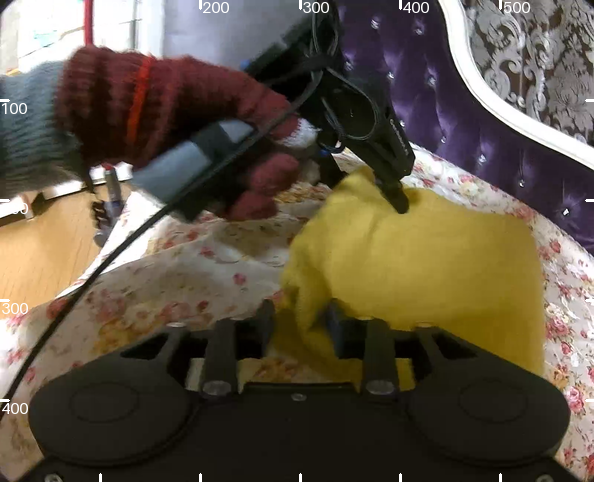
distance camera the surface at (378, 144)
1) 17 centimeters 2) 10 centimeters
1
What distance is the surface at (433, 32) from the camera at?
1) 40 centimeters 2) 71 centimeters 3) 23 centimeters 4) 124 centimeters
1
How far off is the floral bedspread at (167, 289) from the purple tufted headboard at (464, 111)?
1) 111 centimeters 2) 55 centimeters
2
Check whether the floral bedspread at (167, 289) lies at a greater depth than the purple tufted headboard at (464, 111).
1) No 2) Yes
1
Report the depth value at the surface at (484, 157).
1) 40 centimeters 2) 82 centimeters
1
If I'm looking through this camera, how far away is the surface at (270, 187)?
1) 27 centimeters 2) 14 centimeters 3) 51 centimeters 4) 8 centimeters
2
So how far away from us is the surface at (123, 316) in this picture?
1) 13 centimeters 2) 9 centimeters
1
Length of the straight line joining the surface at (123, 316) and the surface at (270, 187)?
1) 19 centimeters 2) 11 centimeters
2
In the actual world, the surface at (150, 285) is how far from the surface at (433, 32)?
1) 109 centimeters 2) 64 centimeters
2
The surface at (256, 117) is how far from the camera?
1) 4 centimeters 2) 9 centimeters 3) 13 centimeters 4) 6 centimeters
3
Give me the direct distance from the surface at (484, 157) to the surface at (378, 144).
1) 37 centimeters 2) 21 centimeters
1
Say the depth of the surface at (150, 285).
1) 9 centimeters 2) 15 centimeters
2
